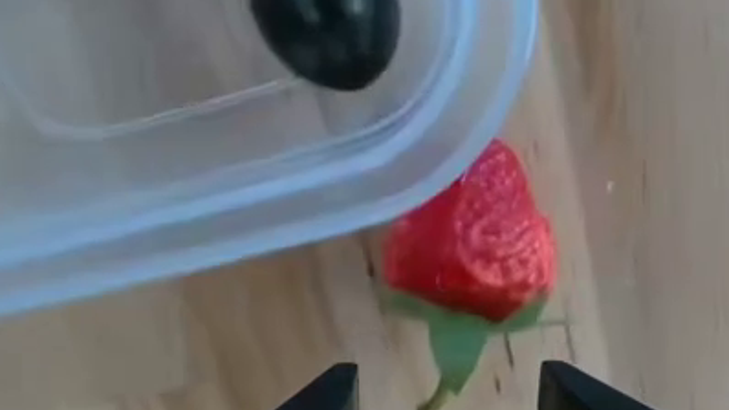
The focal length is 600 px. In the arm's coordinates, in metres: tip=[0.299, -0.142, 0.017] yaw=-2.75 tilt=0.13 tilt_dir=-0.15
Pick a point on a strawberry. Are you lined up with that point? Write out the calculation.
Strawberry: at (475, 246)
Going straight down, the gripper lands at: (460, 335)
Error right in the image ~ 0.002 m
Error up in the image ~ 0.028 m
Image right, in the arm's axes = (cos(yaw), sin(yaw)) = (cos(-2.75), sin(-2.75)) = (-0.924, -0.382)
Image up, in the arm's axes = (-sin(yaw), cos(yaw)) = (0.382, -0.924)
Move = error right * image right + error up * image up = 0.002 * (-0.924, -0.382) + 0.028 * (0.382, -0.924) = (0.009, -0.027) m
New position = tip + move = (0.299, -0.142) + (0.009, -0.027) = (0.308, -0.169) m
Length of the move = sqrt(0.009**2 + (-0.027)**2) = 0.028 m
Lined up (within 0.02 m)? 0.028 >= 0.02, so no
